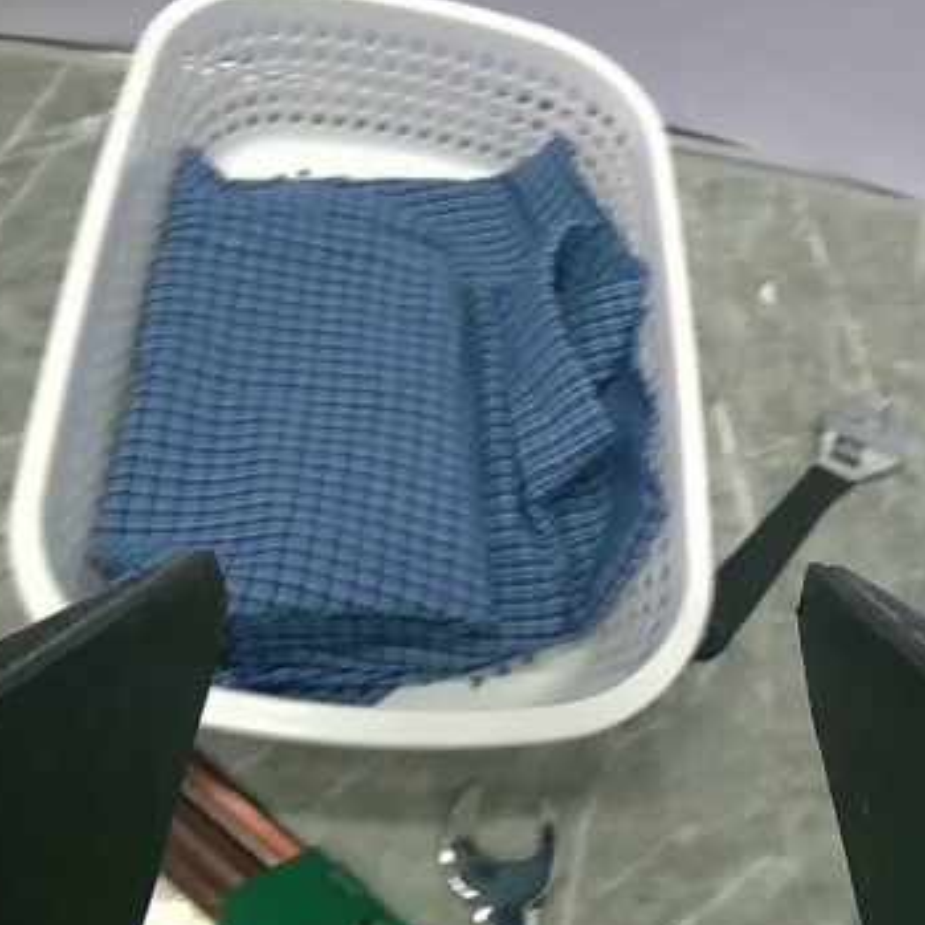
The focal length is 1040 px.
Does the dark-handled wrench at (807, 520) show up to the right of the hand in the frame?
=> yes
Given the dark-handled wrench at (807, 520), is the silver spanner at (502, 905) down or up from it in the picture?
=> down
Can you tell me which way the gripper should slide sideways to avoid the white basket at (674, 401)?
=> left
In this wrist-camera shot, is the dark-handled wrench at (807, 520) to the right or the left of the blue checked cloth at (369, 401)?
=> right
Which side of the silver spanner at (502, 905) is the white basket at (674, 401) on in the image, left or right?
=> right
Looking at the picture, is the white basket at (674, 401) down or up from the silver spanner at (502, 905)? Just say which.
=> up
